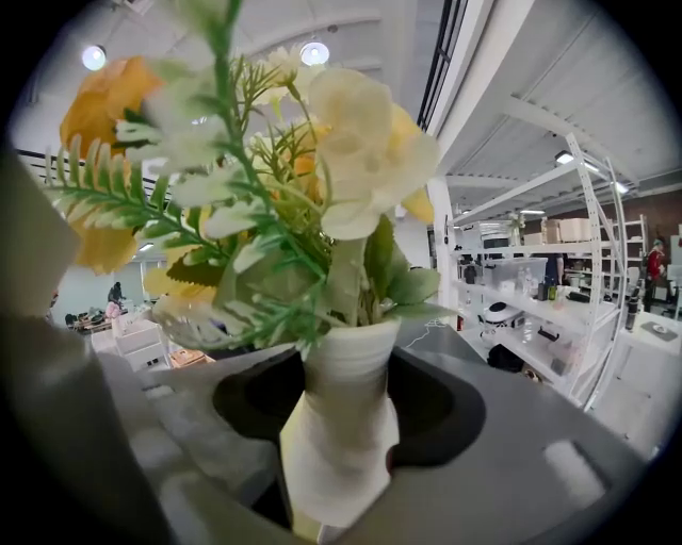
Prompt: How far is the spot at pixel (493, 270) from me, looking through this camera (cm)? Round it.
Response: About 126 cm.

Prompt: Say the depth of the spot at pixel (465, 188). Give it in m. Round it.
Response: About 2.72 m.

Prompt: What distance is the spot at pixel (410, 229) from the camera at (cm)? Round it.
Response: About 552 cm.

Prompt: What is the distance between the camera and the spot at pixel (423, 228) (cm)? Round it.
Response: About 544 cm.

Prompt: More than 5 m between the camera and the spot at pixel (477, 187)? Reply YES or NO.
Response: NO.

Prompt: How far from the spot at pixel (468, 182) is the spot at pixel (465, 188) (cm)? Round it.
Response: About 32 cm.

